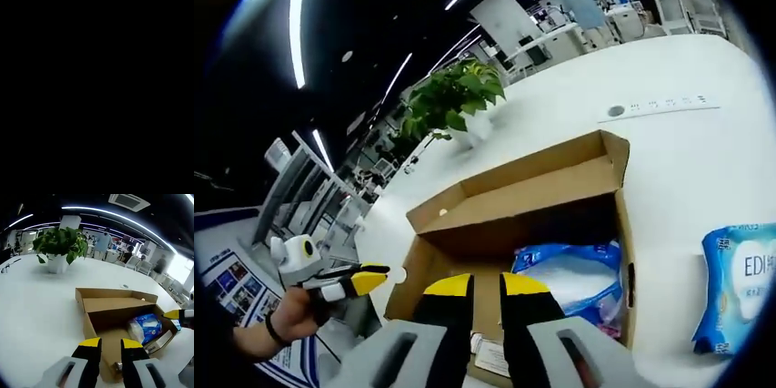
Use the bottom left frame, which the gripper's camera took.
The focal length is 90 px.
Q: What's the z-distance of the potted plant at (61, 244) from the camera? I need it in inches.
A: 14.0 inches.
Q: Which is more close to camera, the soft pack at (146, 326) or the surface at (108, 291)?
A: The soft pack at (146, 326).
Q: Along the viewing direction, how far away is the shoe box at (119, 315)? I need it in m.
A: 0.233 metres.
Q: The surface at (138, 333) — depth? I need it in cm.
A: 21.9 centimetres.
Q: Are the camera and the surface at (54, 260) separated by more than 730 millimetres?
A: No.
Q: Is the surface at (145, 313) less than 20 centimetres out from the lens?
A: No.
